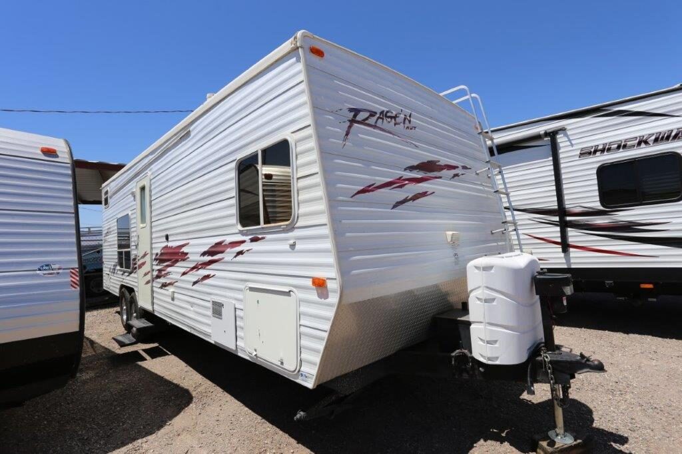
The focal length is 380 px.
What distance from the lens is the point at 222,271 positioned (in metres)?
3.66

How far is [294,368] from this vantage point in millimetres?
2742

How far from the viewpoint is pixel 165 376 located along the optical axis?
16.1ft

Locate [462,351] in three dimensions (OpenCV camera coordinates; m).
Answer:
(0.90, 0.92, 2.83)

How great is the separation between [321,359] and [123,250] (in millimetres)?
5718

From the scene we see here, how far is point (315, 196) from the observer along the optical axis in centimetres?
258

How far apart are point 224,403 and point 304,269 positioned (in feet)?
7.47

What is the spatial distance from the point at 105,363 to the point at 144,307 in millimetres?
883

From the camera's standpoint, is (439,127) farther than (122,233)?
No

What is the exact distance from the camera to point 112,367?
526 centimetres

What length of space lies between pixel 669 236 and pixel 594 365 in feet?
13.6

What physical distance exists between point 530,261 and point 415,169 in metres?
1.16

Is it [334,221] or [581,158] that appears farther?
[581,158]

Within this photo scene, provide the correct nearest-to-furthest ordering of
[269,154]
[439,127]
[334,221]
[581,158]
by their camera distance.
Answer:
[334,221] < [269,154] < [439,127] < [581,158]

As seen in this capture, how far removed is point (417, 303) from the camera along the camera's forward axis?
3123mm

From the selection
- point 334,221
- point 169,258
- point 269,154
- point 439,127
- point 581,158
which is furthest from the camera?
point 581,158

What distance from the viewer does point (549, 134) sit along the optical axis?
6250 mm

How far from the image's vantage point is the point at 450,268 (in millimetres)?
3389

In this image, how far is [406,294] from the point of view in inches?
116

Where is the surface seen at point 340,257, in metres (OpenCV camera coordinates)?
(-0.01, 0.20, 2.46)

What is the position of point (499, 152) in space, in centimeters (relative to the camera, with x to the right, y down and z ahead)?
(287, -135, 691)

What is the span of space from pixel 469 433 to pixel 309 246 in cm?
211

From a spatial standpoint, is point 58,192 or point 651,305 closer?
point 58,192
